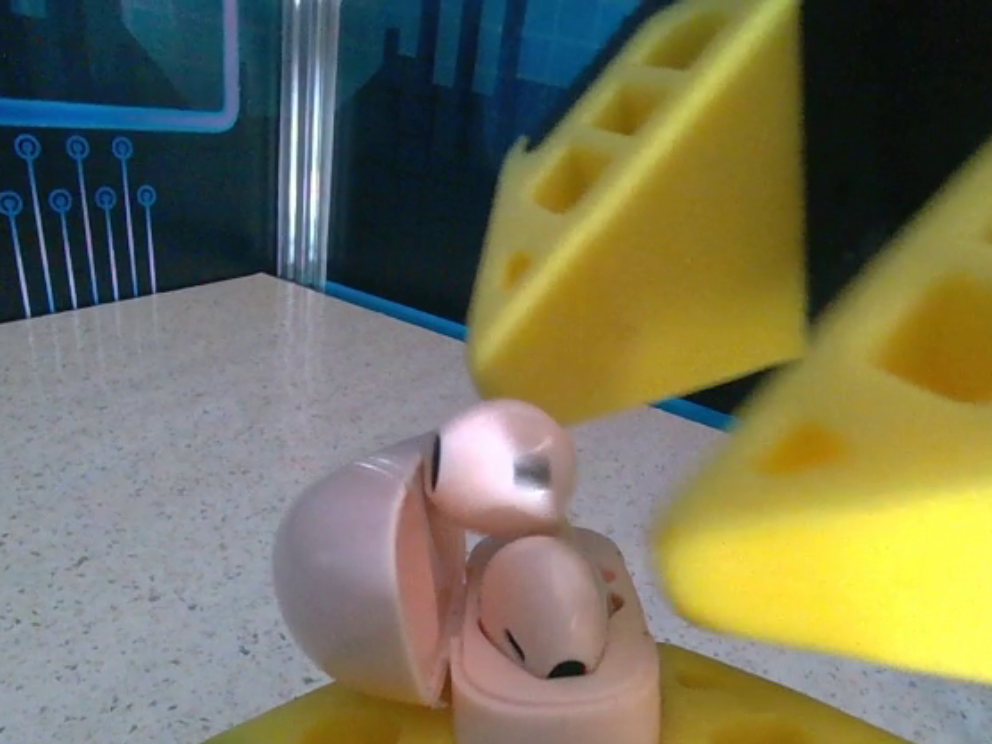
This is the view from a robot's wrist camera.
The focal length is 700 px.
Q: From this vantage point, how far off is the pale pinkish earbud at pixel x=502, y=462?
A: Depth: 7.1 cm.
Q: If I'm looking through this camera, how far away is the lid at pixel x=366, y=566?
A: 5.9 cm.
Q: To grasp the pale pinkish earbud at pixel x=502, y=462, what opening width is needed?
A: The pale pinkish earbud at pixel x=502, y=462: about 1.5 cm.
